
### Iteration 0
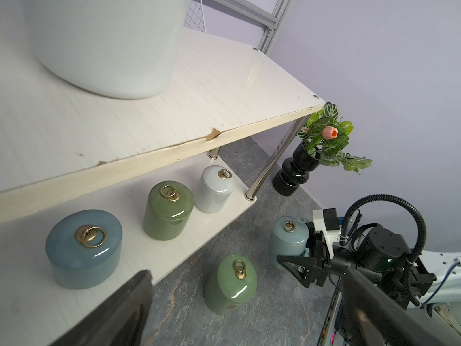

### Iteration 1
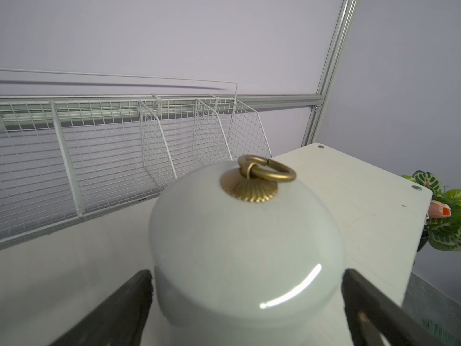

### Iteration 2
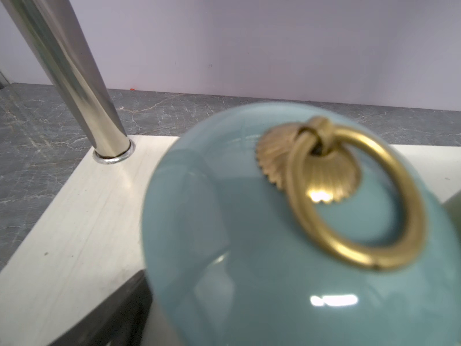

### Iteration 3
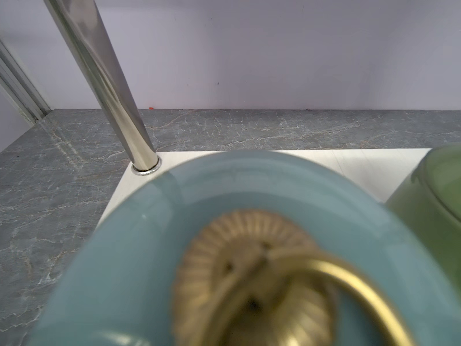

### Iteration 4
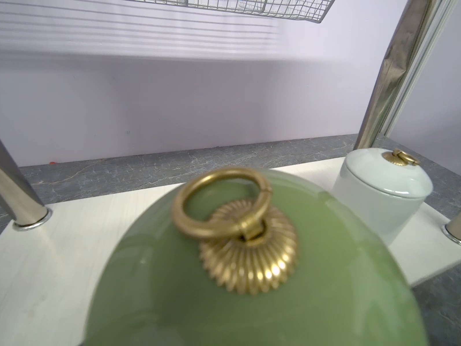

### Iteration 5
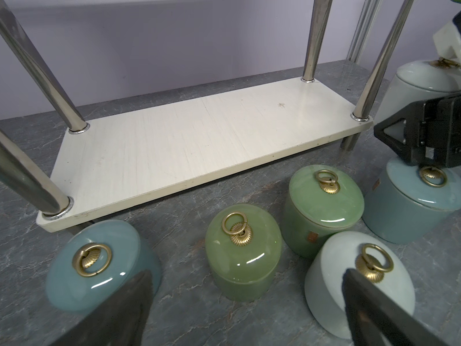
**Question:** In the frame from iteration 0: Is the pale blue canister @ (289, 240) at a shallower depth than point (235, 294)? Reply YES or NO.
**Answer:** NO.

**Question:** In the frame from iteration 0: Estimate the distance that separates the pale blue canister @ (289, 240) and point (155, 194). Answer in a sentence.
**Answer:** Measured in 3D, the distance from the pale blue canister @ (289, 240) to point (155, 194) is 26.3 centimeters.

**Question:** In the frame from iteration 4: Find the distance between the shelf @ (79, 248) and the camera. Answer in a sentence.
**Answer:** The shelf @ (79, 248) sits 19.8 centimeters from the camera.

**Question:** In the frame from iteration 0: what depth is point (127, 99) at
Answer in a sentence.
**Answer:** Looking through the camera, point (127, 99) is about 12.4 centimeters away.

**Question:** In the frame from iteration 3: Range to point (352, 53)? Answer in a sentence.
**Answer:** Looking through the camera, point (352, 53) is about 35.4 centimeters away.

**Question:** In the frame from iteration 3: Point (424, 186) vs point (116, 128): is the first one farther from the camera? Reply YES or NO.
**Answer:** NO.

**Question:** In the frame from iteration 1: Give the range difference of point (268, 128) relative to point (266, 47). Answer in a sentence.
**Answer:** Subtracting the depth of point (266, 47) from that of point (268, 128) gives 16.3 centimeters.

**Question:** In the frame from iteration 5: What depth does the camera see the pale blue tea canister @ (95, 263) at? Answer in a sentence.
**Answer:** The camera is separated from the pale blue tea canister @ (95, 263) by 17.3 centimeters.

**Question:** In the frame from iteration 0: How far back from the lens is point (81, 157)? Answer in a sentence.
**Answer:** The z-distance from the camera to point (81, 157) is 8.8 centimeters.

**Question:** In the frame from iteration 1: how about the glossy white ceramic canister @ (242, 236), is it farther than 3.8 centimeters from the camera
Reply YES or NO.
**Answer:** YES.

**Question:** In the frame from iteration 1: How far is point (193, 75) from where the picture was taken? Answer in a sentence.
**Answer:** Point (193, 75) sits 40.1 centimeters from the camera.

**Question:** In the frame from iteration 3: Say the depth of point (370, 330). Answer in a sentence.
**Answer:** The depth of point (370, 330) is 5.6 centimeters.

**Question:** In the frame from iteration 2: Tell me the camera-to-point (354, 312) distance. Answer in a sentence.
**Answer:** Point (354, 312) lies at roughly 8.7 centimeters from the camera.

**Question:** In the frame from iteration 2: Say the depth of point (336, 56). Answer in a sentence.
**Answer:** The distance from the camera to point (336, 56) is 33.5 centimeters.

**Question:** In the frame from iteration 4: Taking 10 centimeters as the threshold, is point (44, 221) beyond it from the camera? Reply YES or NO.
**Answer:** YES.

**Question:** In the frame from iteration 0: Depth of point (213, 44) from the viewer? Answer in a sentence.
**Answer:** Point (213, 44) appears at a camera distance of 28.7 centimeters.

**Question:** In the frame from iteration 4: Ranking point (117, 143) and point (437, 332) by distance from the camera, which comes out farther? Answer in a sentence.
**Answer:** When point (117, 143) and point (437, 332) are compared by camera distance, the farther is point (117, 143).

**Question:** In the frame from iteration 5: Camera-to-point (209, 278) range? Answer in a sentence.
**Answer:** The depth of point (209, 278) is 24.0 centimeters.

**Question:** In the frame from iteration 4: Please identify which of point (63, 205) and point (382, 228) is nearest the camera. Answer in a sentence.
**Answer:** Looking at point (63, 205) and point (382, 228), the camera sits closer to point (382, 228).

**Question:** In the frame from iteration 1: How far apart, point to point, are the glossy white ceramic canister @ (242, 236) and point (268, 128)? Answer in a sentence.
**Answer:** The glossy white ceramic canister @ (242, 236) and point (268, 128) sit about 62.0 centimeters from each other.

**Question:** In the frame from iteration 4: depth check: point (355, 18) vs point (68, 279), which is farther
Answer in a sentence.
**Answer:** Comparing how far point (355, 18) and point (68, 279) are from the camera, the farther is point (355, 18).

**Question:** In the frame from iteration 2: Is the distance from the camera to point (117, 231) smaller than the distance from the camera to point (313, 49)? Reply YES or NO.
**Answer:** YES.

